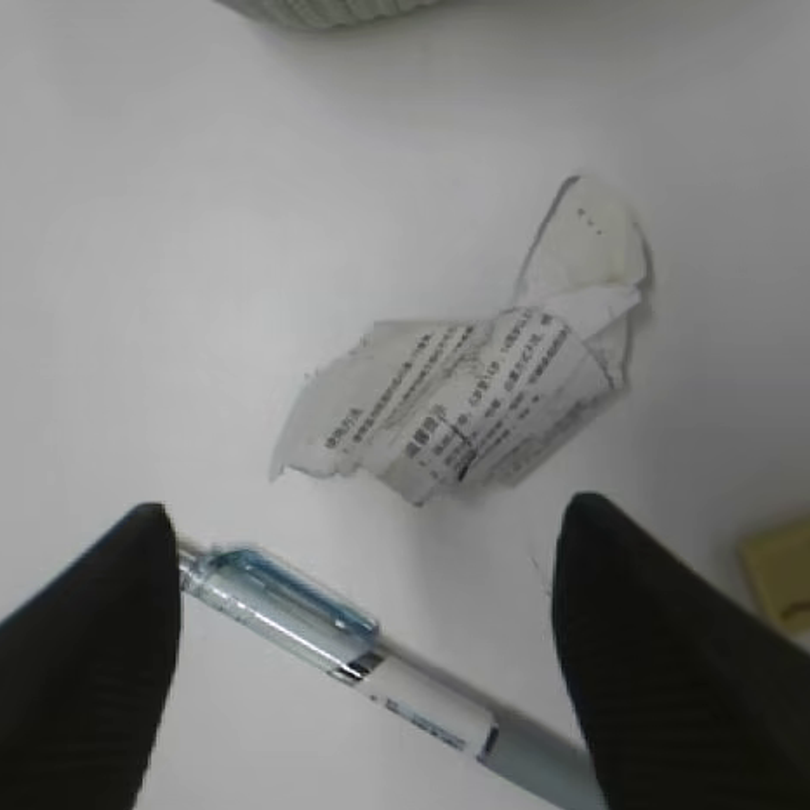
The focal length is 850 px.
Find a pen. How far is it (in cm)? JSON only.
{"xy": [341, 652], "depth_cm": 20.4}
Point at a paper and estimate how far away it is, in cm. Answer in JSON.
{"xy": [470, 400], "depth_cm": 17.0}
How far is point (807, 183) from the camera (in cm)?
20.0
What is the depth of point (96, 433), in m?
0.22
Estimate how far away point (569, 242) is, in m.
0.18
